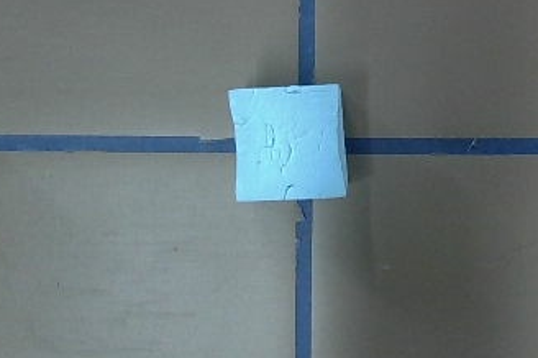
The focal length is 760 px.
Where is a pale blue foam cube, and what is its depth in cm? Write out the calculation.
Location: (289, 127)
Endpoints: (285, 88), (291, 199)
Size in pixels = √((291 - 285)² + (199 - 88)²) = 111 px
Actual size ≈ 5.8 cm
Depth = focal length · actual size / size in pixels = 760 · 5.8 / 111 = 39.7 cm
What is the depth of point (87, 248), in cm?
46.5
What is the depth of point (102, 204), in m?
0.462
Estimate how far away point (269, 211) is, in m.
0.461
